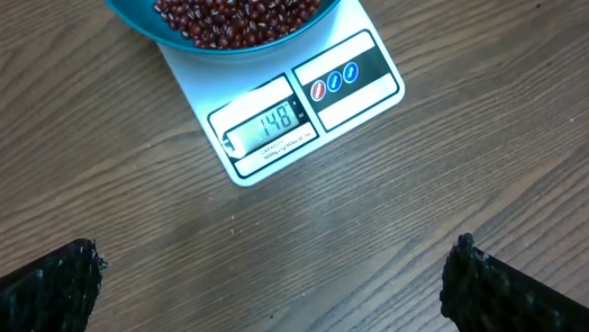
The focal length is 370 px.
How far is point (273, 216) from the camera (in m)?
0.29
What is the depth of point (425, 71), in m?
0.30
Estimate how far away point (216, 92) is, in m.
0.28
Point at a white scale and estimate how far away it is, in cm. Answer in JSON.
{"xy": [282, 97], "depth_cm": 27.7}
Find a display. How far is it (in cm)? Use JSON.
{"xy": [274, 120], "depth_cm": 27.7}
